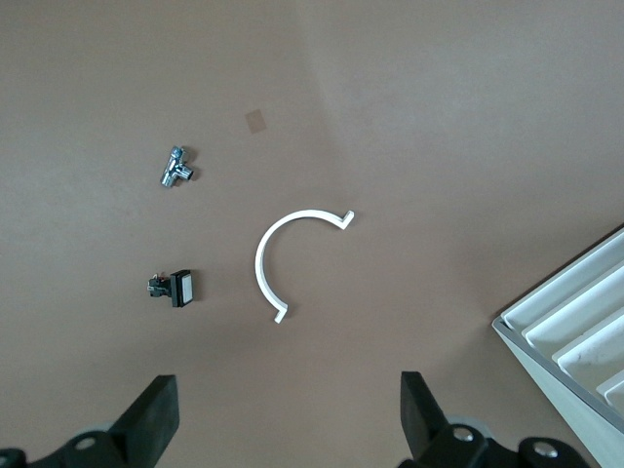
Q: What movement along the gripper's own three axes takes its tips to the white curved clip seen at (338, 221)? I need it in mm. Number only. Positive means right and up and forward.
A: 44, 52, 383
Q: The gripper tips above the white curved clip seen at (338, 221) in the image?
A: no
